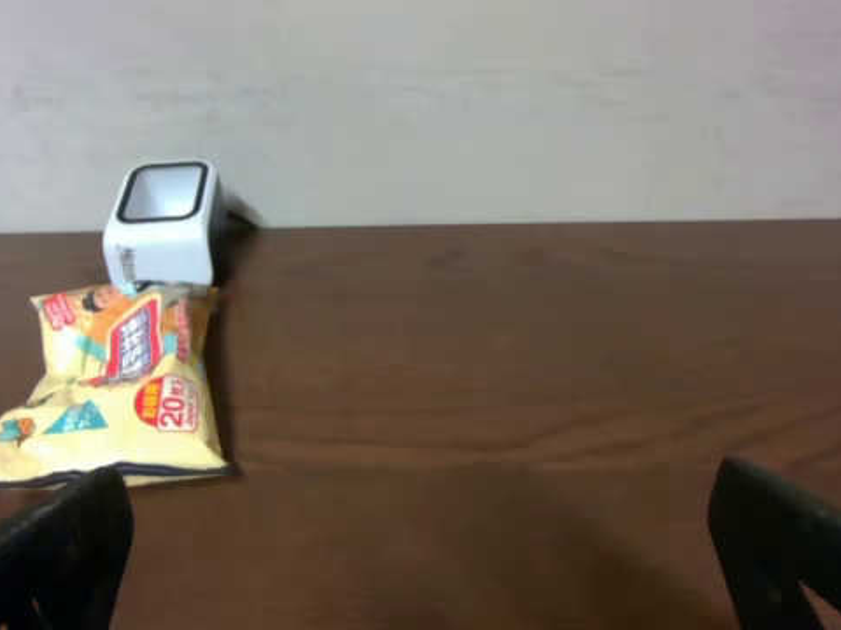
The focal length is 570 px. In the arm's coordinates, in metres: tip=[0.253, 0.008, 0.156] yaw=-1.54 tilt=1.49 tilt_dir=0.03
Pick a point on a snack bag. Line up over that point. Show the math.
Snack bag: at (114, 412)
Going straight down, the gripper lands: below the picture
Gap right in the picture ≈ -0.163 m
Gap up in the picture ≈ 0.168 m
Picture right, in the arm's axes = (cos(yaw), sin(yaw)) = (cos(-1.54), sin(-1.54)) = (0.031, -1.000)
Picture up, in the arm's axes = (-sin(yaw), cos(yaw)) = (1.000, 0.031)
Move = gap right × picture right + gap up × picture up = -0.163 × (0.031, -1.000) + 0.168 × (1.000, 0.031) = (0.163, 0.168) m
Target = tip + move = (0.253, 0.008) + (0.163, 0.168) = (0.416, 0.176) m
Length of the move = √(0.163² + 0.168²) = 0.234 m
Lined up before the move (within 0.02 m)? 0.234 ≥ 0.02, so no
